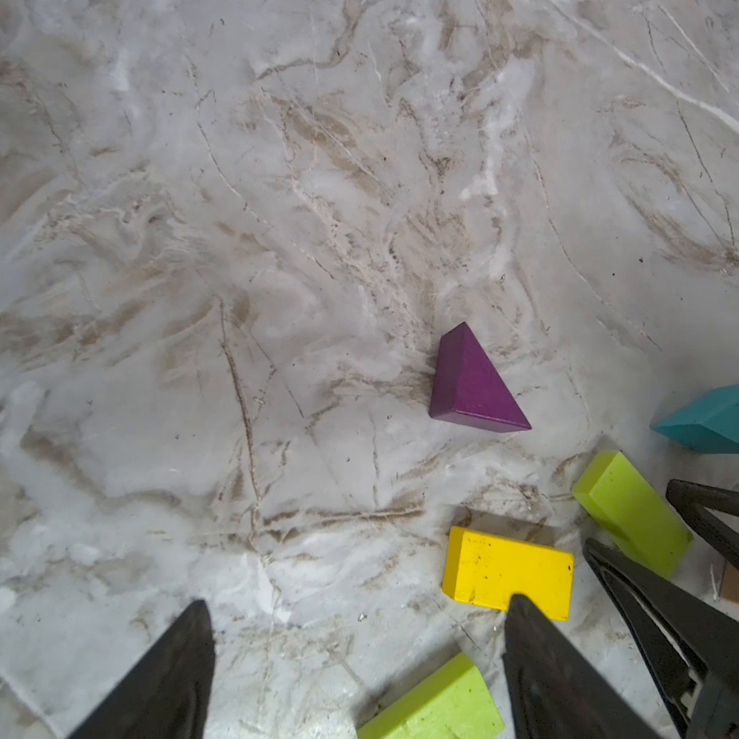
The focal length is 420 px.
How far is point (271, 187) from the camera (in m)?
0.216
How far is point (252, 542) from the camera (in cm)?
19.0
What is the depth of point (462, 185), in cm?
24.0
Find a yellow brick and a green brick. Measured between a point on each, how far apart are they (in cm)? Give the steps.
Yellow brick: at (496, 568), depth ≈ 19.6 cm
Green brick: at (619, 499), depth ≈ 21.5 cm
Gap across the image ≈ 7.4 cm
Depth gap = 21.5 − 19.6 = 1.9 cm
Distance = √(gap across the image² + depth gap²) = √(7.4² + 1.9²) = 7.6 cm
